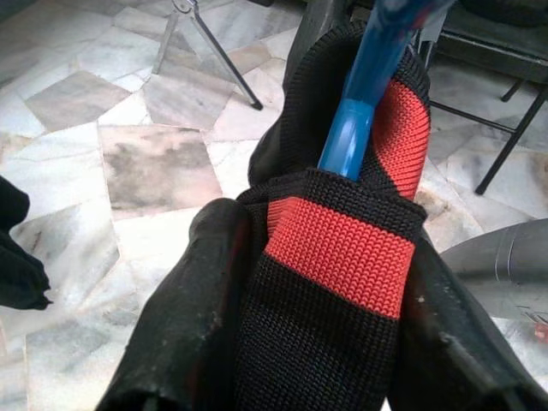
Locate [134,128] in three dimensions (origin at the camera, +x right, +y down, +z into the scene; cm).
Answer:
(-43.2, -25.0, 106.5)

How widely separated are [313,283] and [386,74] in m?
0.040

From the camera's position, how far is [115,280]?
0.839 meters

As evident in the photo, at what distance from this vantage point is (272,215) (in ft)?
0.276

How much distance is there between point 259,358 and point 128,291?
856 mm

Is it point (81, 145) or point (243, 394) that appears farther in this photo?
point (81, 145)

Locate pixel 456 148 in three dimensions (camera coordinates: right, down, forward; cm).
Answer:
(56.7, -18.7, 106.2)

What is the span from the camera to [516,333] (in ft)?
2.729

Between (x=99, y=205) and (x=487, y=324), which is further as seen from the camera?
(x=99, y=205)

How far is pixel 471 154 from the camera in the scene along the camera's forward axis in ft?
3.450

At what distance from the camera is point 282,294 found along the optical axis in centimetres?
6.4

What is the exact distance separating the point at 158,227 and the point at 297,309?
2.948 ft

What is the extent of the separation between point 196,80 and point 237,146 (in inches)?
12.59

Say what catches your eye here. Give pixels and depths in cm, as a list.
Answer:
- red-trimmed collar (342, 248): 6.0 cm

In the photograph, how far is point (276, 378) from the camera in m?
0.061

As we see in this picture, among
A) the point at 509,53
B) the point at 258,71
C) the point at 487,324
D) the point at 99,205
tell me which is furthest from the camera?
the point at 258,71

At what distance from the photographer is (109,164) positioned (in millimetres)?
1000

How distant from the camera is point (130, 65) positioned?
1.199 m
